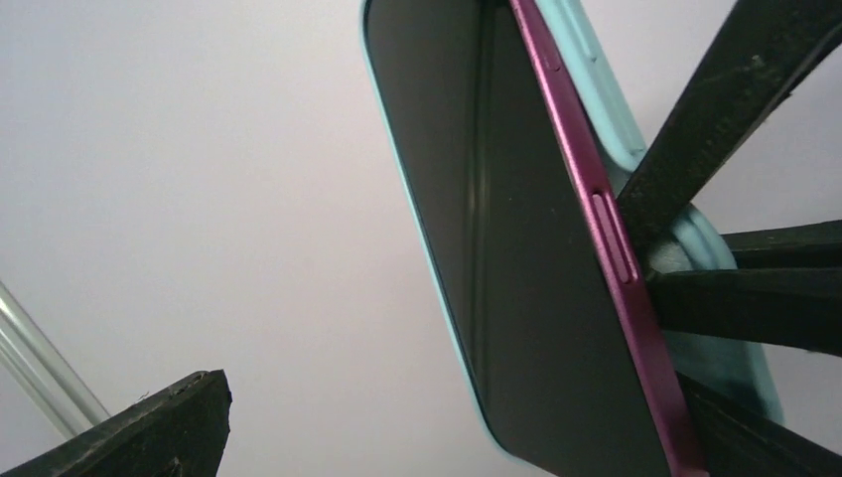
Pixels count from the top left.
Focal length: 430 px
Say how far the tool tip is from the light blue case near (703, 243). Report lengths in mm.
62 millimetres.

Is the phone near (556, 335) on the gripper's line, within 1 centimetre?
No.

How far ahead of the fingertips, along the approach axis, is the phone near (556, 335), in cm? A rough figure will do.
1 centimetre.

